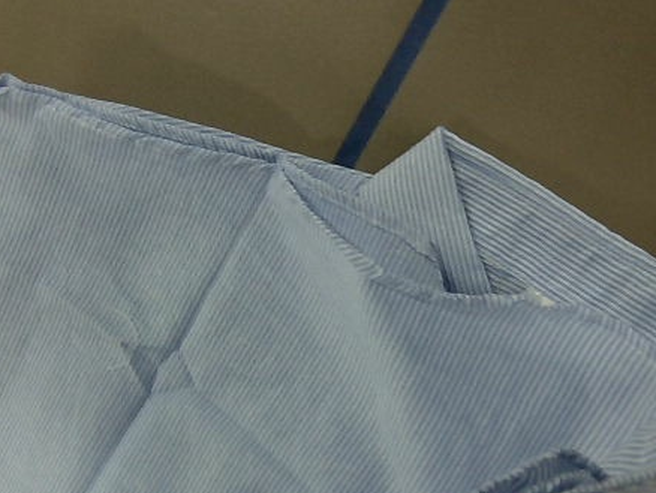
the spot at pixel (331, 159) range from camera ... 12 inches
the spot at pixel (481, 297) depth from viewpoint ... 11 inches
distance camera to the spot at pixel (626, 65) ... 11 inches
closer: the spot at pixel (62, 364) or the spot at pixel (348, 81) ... The spot at pixel (348, 81)
